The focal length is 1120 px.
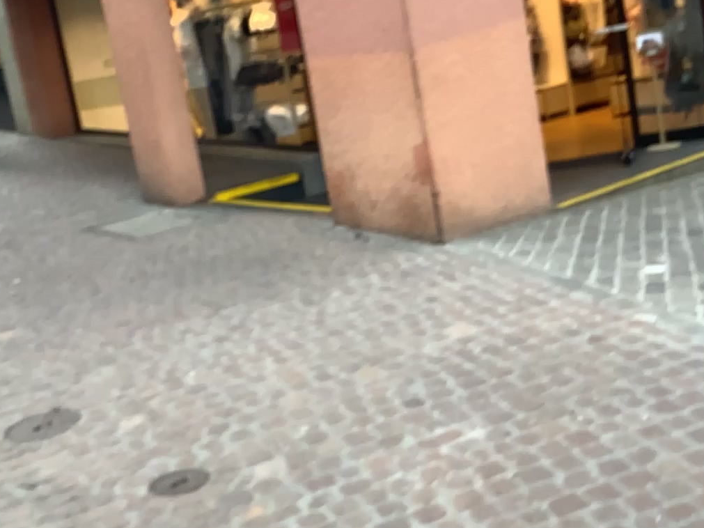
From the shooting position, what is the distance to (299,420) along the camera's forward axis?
155 inches

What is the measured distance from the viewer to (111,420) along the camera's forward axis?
4215mm

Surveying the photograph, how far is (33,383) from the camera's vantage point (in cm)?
477

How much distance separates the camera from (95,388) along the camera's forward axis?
458 centimetres

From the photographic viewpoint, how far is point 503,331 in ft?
14.7

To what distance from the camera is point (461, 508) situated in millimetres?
3107

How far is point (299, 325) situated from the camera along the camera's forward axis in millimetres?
4978

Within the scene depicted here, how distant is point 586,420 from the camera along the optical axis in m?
3.53

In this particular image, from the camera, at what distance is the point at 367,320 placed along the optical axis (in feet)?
16.1
